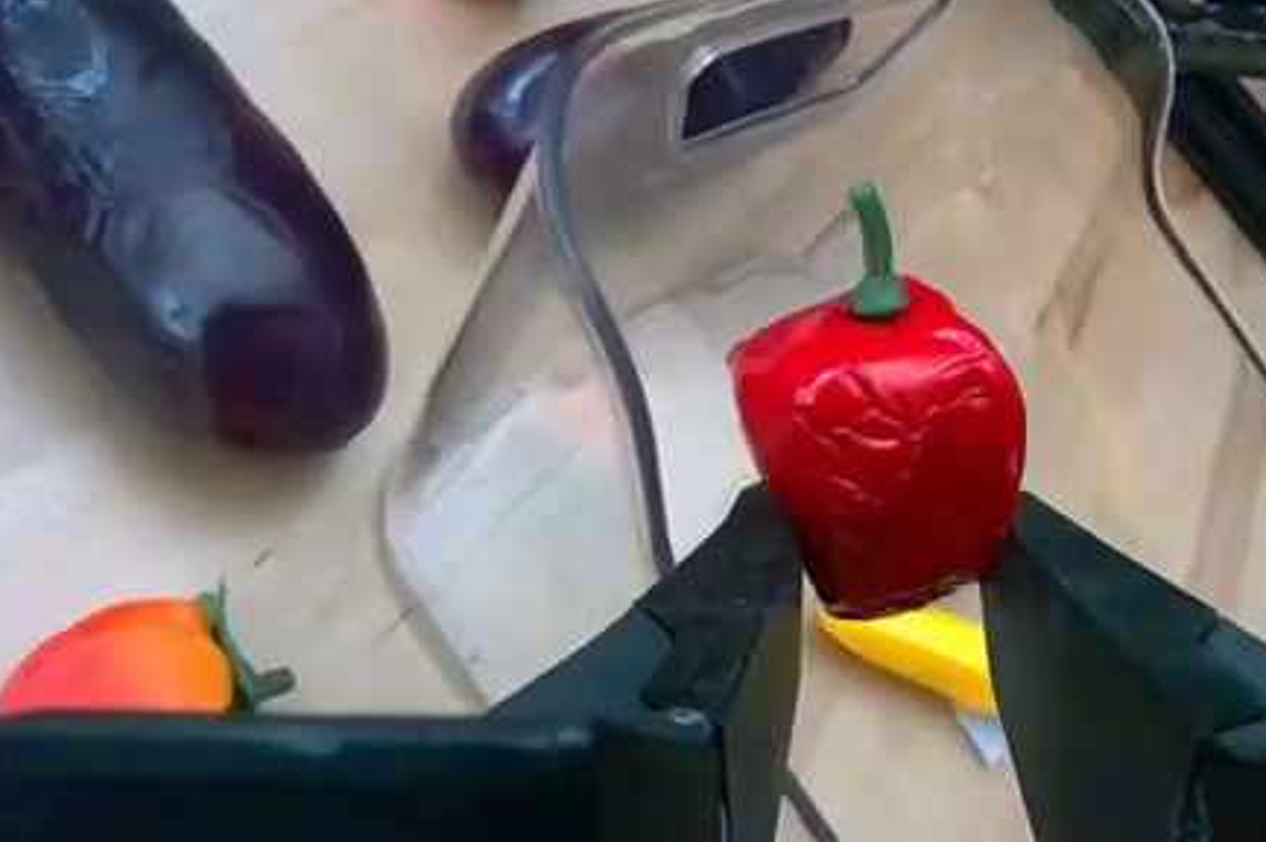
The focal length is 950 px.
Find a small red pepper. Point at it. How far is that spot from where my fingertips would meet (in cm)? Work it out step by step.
Where the fingertips would meet: pixel (865, 537), depth ≈ 11.0 cm
Small red pepper: pixel (881, 407), depth ≈ 9.0 cm
Ahead = object depth − fingertip depth = 9.0 − 11.0 = -2.0 cm
Right of the fingertips ≈ 0.0 cm
Down from the fingertips ≈ -1.6 cm
Total distance = √(ahead² + right² + down²) = √((-2.0)² + 0.0² + (-1.6)²) = 2.6 cm
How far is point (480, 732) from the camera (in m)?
0.035
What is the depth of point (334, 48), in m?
0.203
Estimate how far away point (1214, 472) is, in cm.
35.2
